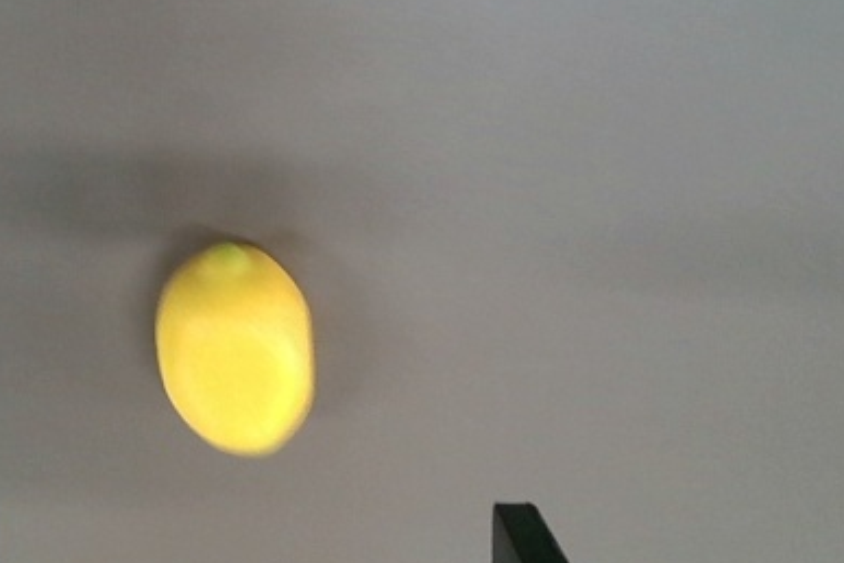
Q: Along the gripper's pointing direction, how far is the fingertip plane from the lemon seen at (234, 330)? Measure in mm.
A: Still 161mm.
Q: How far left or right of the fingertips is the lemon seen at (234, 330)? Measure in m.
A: About 0.013m to the left.
